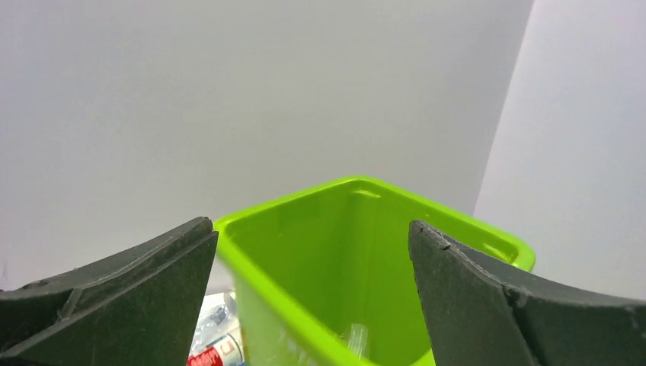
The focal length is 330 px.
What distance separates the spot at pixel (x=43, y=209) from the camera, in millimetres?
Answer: around 607 millimetres
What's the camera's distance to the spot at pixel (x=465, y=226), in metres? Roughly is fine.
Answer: around 0.45 metres
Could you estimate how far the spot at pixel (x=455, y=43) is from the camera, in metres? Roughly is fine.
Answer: around 0.77 metres
